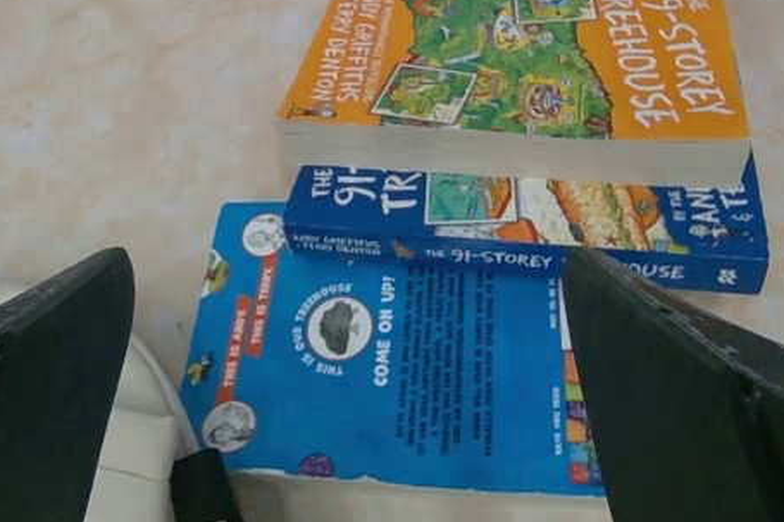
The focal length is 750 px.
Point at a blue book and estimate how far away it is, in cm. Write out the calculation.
Pixel: (497, 223)
Edges: (287, 234), (764, 225)
Span in pixels = sqrt((764 - 287)^2 + (234 - 225)^2) = 477 px
Real span ≈ 19.6 cm
Depth = focal length * real span / span in pixels = 750 * 19.6 / 477 = 30.8 cm
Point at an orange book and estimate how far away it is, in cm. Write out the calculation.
Pixel: (521, 57)
Edges: (297, 75), (738, 79)
Span in pixels = sqrt((738 - 297)^2 + (79 - 75)^2) = 441 px
Real span ≈ 19.7 cm
Depth = focal length * real span / span in pixels = 750 * 19.7 / 441 = 33.5 cm
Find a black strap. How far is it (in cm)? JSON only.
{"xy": [202, 497], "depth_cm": 27.4}
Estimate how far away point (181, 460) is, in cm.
27.8
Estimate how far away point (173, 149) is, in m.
0.429
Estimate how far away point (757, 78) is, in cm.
38.3
